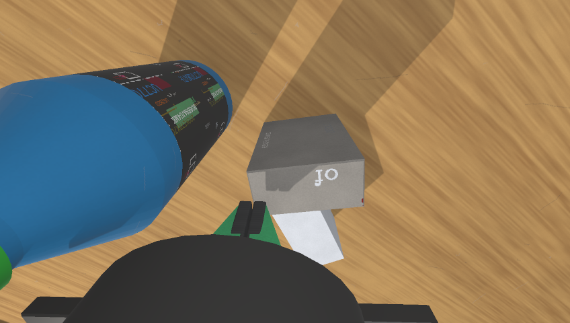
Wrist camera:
Work out how much farther the box near (306, 166) lies from the camera than the bottle near (99, 153) does.
1) 21 centimeters
2) 5 centimeters
3) 13 centimeters
4) 8 centimeters
Answer:
2
Quick one: depth of the block near (312, 235)?
1) 19 centimeters
2) 40 centimeters
Answer:
1
Length of the straight line joining the block near (312, 235) and the surface at (84, 251)?
1) 7 centimeters
2) 27 centimeters
3) 14 centimeters
Answer:
2
In terms of distance to the camera, which is greater: the surface at (470, 94) or the surface at (472, 293)?
1) the surface at (470, 94)
2) the surface at (472, 293)
Answer:
2
